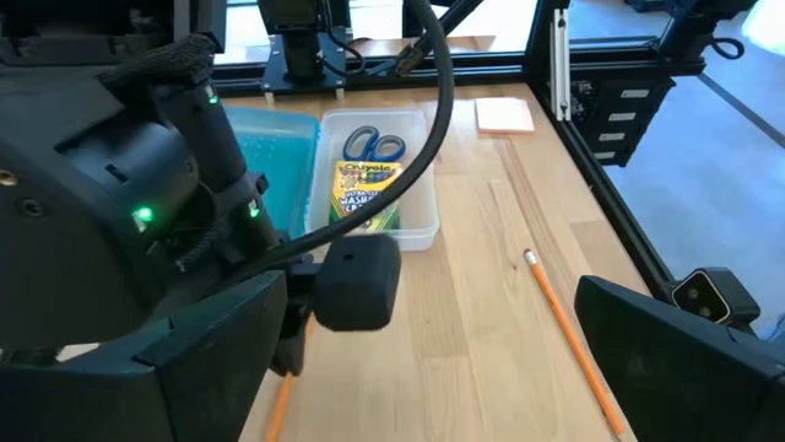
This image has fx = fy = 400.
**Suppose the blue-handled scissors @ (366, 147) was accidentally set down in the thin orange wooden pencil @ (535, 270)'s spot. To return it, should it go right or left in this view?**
left

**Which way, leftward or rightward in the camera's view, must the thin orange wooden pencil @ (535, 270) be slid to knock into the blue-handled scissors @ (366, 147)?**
leftward

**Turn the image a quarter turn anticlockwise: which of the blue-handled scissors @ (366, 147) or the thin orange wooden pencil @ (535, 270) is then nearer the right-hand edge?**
the thin orange wooden pencil

